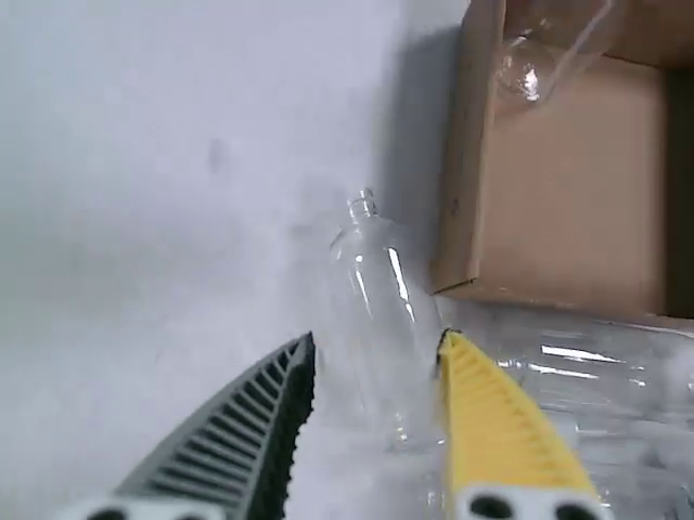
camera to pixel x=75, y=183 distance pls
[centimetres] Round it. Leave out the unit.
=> 22
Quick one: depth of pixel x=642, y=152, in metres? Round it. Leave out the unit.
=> 0.26
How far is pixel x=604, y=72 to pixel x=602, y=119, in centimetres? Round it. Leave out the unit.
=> 3
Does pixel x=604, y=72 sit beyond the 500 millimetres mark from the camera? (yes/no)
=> No
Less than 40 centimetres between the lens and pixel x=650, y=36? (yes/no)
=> Yes
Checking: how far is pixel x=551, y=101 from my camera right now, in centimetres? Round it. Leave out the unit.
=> 26
